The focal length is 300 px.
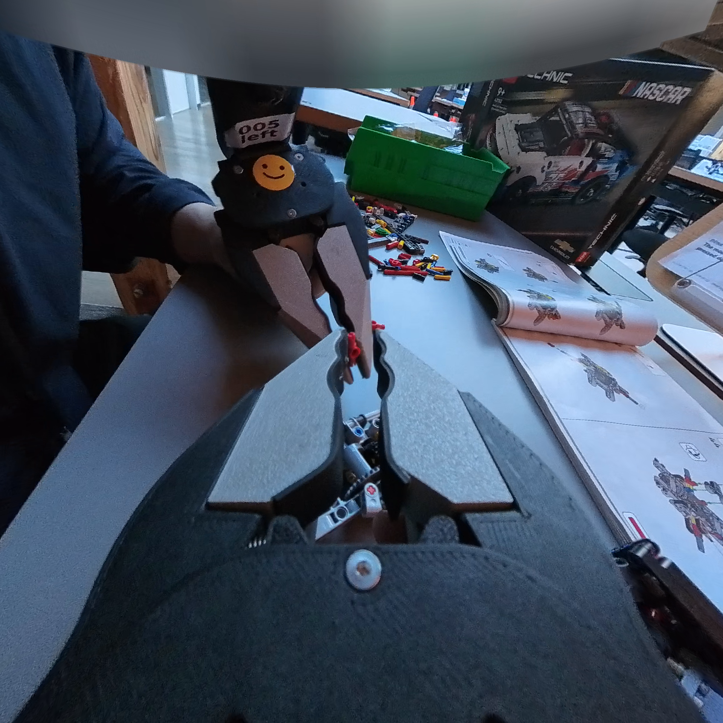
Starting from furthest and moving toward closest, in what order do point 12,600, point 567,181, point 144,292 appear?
point 144,292, point 567,181, point 12,600

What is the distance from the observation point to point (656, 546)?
0.143 meters

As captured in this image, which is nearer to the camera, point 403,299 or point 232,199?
point 232,199

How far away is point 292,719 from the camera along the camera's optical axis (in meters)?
0.036

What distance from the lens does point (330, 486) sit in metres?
0.071

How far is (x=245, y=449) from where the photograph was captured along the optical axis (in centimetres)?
7.6

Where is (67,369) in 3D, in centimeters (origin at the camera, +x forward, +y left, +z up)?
(24.0, 23.2, -0.7)

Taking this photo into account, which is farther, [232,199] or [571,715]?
[232,199]

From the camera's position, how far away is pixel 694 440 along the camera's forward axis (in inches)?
10.57

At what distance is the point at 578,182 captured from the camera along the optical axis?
0.522 meters

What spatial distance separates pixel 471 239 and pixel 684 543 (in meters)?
0.481

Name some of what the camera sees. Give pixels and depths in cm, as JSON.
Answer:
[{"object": "green bin", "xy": [422, 176], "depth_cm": 56.3}, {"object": "box", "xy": [587, 156], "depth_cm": 50.8}]

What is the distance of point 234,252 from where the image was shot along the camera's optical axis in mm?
185

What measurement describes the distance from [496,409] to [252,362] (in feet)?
0.660

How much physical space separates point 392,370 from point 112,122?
1.268 feet

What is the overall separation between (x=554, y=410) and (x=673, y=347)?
301 mm

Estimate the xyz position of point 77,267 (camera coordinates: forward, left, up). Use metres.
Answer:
(0.226, 0.211, 0.070)

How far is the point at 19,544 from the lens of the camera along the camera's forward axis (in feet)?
0.433
